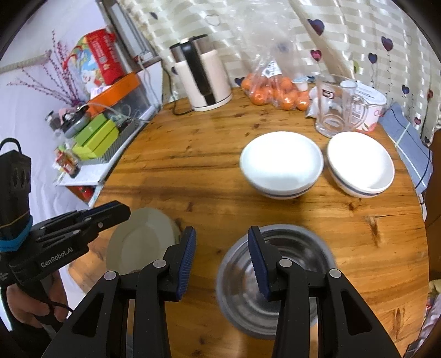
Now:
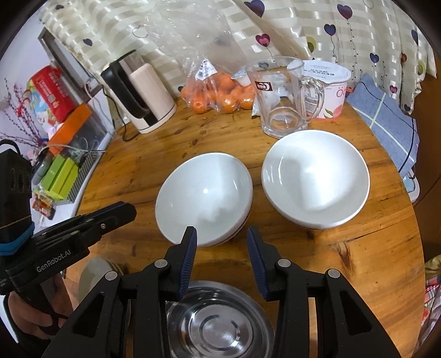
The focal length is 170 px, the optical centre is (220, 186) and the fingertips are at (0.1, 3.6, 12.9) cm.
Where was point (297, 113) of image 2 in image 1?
[343, 121]
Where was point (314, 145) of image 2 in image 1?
[360, 144]
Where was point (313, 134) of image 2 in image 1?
[359, 136]
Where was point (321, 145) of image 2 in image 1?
[364, 145]
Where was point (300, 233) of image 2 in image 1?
[344, 205]
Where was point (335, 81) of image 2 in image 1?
[375, 103]
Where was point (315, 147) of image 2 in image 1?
[360, 146]
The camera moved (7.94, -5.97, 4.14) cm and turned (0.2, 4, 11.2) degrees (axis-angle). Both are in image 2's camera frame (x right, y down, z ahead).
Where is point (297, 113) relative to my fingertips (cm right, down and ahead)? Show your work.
Same point in image 1: (343, 121)
Lens distortion: too large to triangulate
Depth ≈ 21.1 cm
Right of the camera ≈ 11.2 cm
Down from the camera ≈ -10.7 cm
From the fingertips = (right, down, depth) - fingertips = (11.2, -10.7, 21.1) - (0.1, 3.6, 12.9) = (11.1, -14.3, 8.2) cm
If I closed now, would that point be between the fingertips? no
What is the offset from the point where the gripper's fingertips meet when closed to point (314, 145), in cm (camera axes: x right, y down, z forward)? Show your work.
Same point in image 1: (360, 144)
Lens distortion: too large to triangulate
Depth ≈ 16.3 cm
Right of the camera ≈ 10.5 cm
Down from the camera ≈ -4.6 cm
From the fingertips = (right, down, depth) - fingertips = (10.5, -4.6, 16.3) - (0.1, 3.6, 12.9) = (10.4, -8.2, 3.4) cm
If I closed now, would that point be between the fingertips? no
